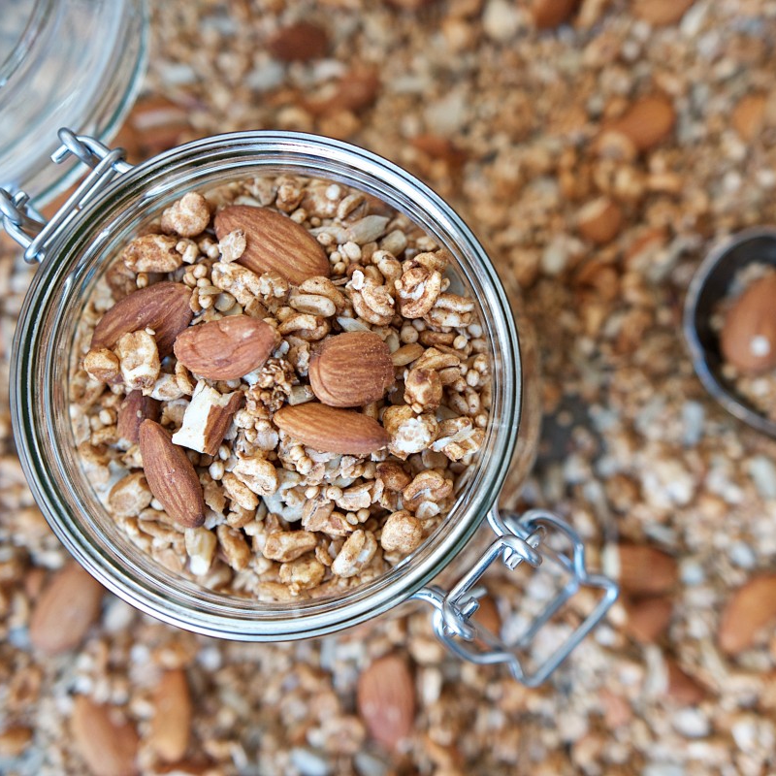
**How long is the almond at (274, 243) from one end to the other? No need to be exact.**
1 in.

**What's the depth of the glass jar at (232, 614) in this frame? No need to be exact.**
8 in.

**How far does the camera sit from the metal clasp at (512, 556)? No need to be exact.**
8 in.

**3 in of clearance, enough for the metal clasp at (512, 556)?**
Yep.

